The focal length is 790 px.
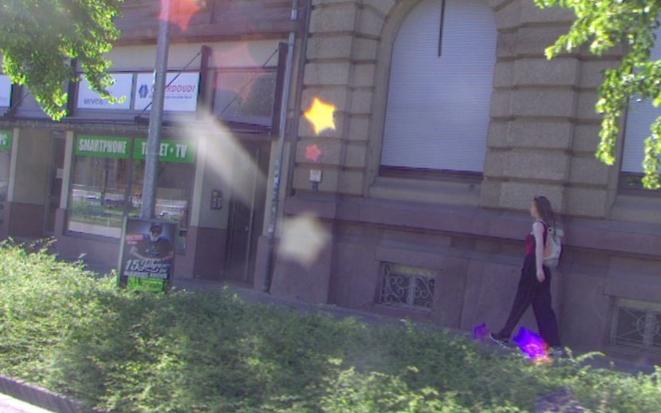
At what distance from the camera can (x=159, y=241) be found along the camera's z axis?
31.6ft

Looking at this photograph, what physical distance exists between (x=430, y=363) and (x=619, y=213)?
5.38 m

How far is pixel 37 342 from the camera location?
6.73 m

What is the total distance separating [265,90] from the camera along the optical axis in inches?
625

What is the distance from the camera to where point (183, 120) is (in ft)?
48.8

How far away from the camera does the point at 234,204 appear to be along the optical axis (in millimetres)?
15102

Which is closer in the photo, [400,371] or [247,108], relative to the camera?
[400,371]

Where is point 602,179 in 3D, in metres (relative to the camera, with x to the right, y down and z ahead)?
(3.58, -0.34, 10.12)

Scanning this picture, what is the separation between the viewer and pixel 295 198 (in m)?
13.1

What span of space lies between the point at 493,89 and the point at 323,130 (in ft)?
9.47

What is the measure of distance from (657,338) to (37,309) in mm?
7229

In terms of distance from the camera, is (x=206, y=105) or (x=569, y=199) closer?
(x=569, y=199)

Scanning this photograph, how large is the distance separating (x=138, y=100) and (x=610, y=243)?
962cm

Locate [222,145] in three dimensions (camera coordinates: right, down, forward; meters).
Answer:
(-1.98, -1.08, 14.90)

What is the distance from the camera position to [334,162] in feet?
41.3

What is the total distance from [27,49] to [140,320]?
223 inches

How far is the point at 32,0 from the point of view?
34.1 feet

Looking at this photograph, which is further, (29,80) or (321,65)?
(321,65)

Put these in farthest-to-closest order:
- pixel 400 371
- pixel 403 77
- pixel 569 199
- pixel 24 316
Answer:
1. pixel 403 77
2. pixel 569 199
3. pixel 24 316
4. pixel 400 371

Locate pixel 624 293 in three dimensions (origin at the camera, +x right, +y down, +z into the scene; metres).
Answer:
(3.77, 1.06, 9.76)

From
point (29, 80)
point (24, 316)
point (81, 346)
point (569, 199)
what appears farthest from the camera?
point (29, 80)

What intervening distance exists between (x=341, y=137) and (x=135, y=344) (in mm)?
6815

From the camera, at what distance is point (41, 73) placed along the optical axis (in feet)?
36.0
